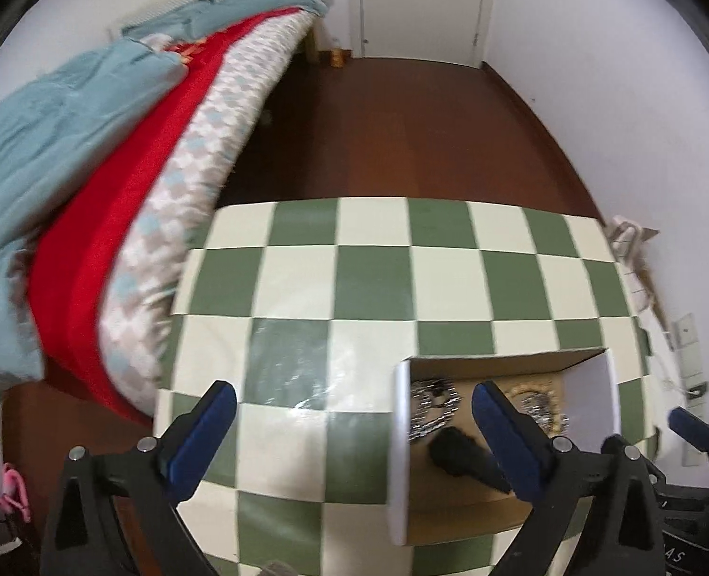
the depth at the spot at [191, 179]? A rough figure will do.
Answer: 14 inches
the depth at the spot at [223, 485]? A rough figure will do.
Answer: 7 inches
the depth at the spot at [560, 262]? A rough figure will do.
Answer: 11 inches
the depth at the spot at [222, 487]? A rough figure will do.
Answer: 7 inches
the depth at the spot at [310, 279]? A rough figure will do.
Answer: 11 inches
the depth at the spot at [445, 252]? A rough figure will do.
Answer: 11 inches
